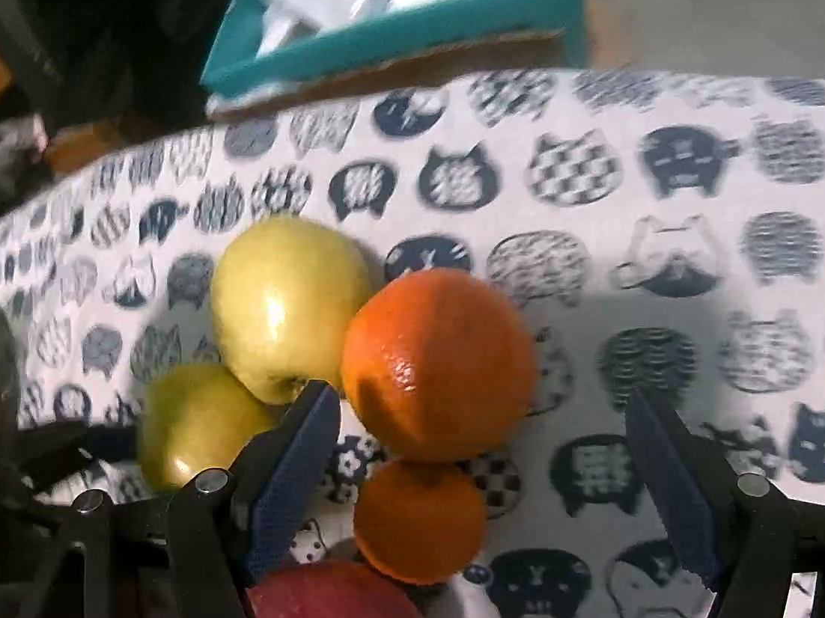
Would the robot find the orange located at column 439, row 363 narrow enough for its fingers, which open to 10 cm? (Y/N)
Y
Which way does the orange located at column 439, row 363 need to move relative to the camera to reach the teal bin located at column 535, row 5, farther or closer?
farther
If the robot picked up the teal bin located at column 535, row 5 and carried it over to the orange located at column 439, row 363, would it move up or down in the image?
down
